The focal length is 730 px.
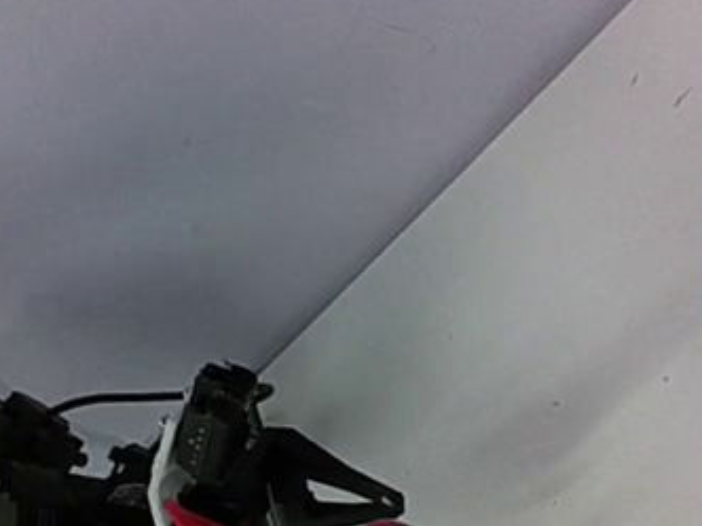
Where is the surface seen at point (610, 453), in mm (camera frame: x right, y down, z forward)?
(179, 127, 465)

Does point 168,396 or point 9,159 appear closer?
point 9,159

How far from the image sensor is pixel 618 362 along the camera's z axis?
498 mm

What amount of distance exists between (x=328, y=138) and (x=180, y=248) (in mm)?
182

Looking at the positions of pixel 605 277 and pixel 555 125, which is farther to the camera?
pixel 555 125

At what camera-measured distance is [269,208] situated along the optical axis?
718mm

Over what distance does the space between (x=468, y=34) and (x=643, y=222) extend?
265 mm

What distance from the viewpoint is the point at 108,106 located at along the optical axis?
61.7 centimetres

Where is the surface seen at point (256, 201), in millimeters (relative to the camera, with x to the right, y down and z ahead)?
(-92, -61, 709)

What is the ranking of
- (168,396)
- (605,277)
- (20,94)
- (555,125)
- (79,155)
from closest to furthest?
(605,277)
(20,94)
(79,155)
(555,125)
(168,396)

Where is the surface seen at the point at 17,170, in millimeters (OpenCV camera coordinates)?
(-303, -90, 615)

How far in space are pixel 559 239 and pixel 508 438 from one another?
0.18 metres

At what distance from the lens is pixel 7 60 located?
1.856 feet

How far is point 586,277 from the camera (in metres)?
0.56

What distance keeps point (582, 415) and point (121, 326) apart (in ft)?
1.54

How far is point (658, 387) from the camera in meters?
0.46

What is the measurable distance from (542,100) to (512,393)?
0.32 m

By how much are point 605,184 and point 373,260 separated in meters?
0.27

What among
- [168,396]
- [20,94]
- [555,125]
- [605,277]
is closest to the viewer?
[605,277]

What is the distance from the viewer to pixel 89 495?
1.179 feet

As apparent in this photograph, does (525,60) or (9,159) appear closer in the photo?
(9,159)

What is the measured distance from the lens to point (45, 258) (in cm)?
66.5

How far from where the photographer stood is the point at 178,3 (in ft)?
1.94
